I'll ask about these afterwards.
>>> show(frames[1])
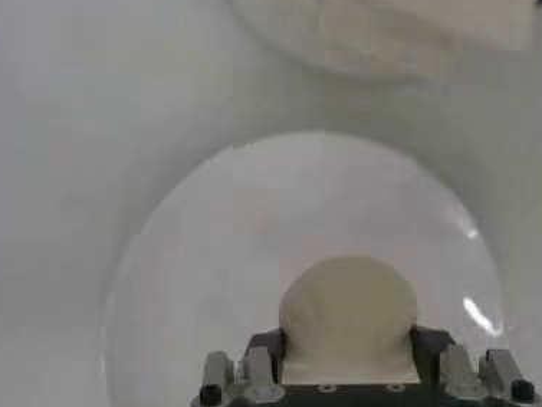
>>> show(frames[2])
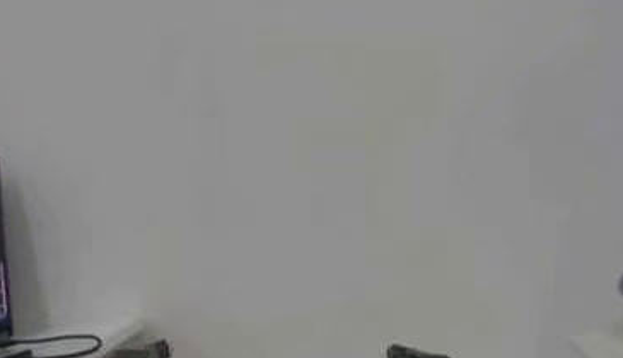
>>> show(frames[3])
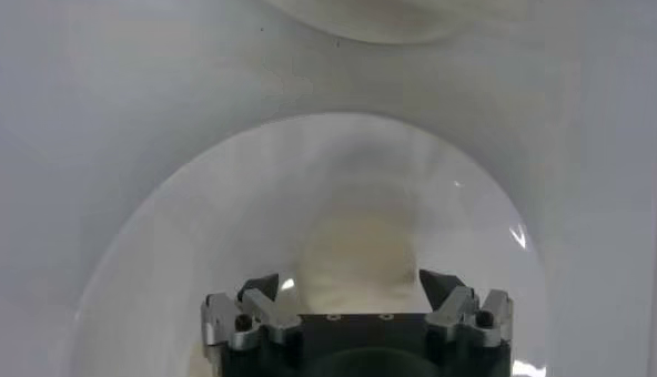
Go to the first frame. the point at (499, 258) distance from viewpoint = 40.6 centimeters
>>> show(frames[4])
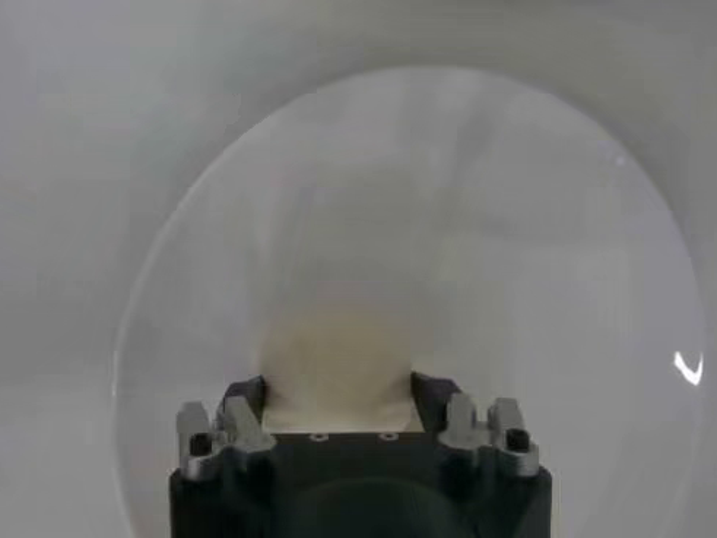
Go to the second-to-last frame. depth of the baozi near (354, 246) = 24.7 centimeters
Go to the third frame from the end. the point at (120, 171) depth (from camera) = 75.9 centimeters
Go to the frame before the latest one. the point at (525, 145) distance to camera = 29.2 centimeters
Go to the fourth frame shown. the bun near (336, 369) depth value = 22.4 centimeters
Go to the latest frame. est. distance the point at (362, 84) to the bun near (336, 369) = 12.8 centimeters
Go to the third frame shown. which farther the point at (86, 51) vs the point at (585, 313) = the point at (585, 313)
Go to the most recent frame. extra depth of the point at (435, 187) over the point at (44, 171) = 4.6 centimeters
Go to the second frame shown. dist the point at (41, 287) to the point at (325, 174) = 44.0 centimeters
